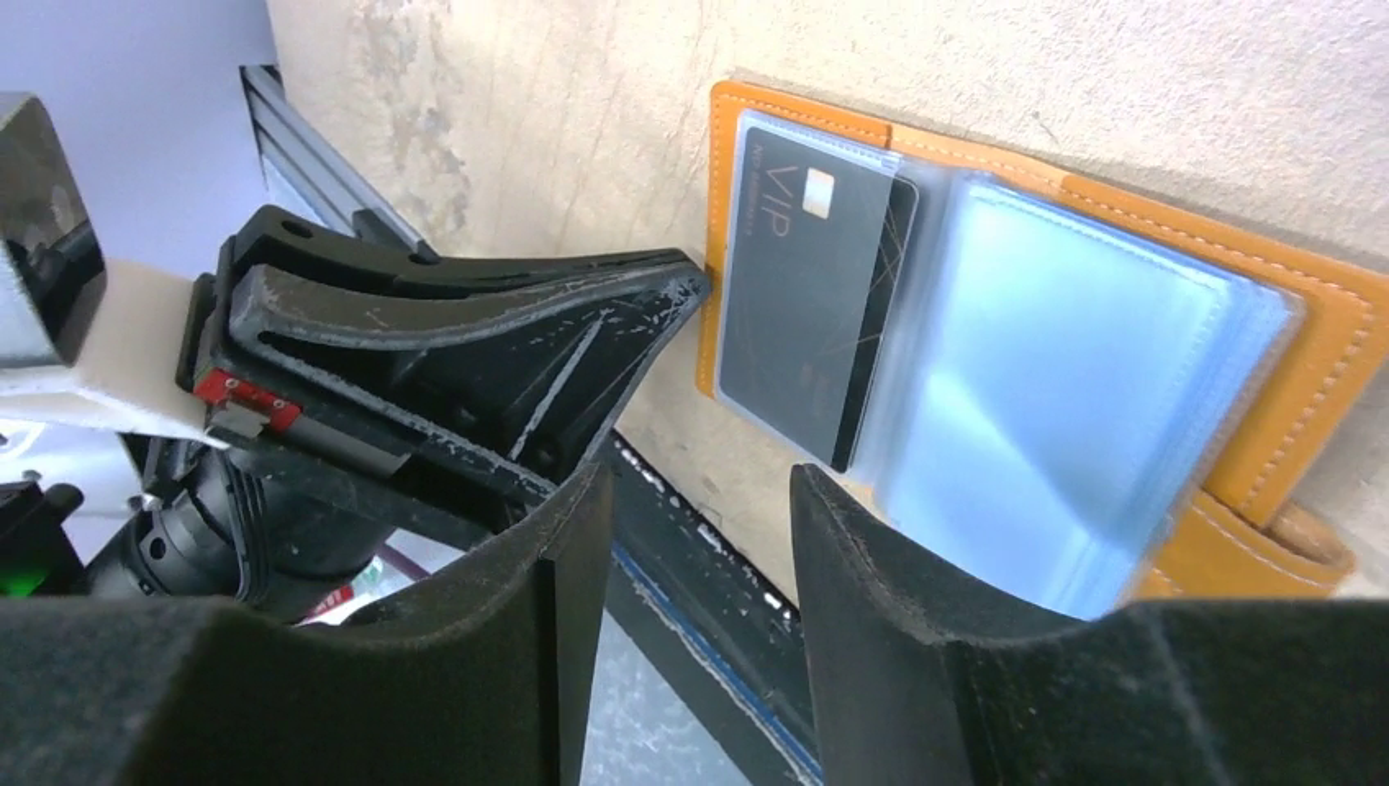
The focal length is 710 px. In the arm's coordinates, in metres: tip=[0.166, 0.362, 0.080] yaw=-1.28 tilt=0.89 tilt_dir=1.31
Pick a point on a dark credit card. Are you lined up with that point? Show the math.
Dark credit card: at (818, 244)
Spot straight below the gripper: (868, 390)
Offset right in the picture ≈ -0.020 m
Offset up in the picture ≈ 0.035 m
Picture right, in the arm's axes = (cos(yaw), sin(yaw)) = (cos(-1.28), sin(-1.28)) = (0.287, -0.958)
Picture up, in the arm's axes = (-sin(yaw), cos(yaw)) = (0.958, 0.287)
Move = offset right × picture right + offset up × picture up = -0.020 × (0.287, -0.958) + 0.035 × (0.958, 0.287) = (0.028, 0.029) m
Target = tip + move = (0.166, 0.362) + (0.028, 0.029) = (0.194, 0.391) m
Distance to move = √(0.028² + 0.029²) = 0.040 m
Lined up (within 0.02 m)? 0.040 ≥ 0.02, so no
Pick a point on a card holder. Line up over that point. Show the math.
Card holder: at (1265, 565)
Spot straight below the gripper: (868, 390)
Offset right in the picture ≈ 0.089 m
Offset up in the picture ≈ 0.004 m
Picture right, in the arm's axes = (cos(yaw), sin(yaw)) = (cos(-1.28), sin(-1.28)) = (0.287, -0.958)
Picture up, in the arm's axes = (-sin(yaw), cos(yaw)) = (0.958, 0.287)
Move = offset right × picture right + offset up × picture up = 0.089 × (0.287, -0.958) + 0.004 × (0.958, 0.287) = (0.029, -0.084) m
Target = tip + move = (0.166, 0.362) + (0.029, -0.084) = (0.195, 0.278) m
Distance to move = √(0.029² + (-0.084)²) = 0.089 m
Lined up to begin with (within 0.02 m)? 0.089 ≥ 0.02, so no
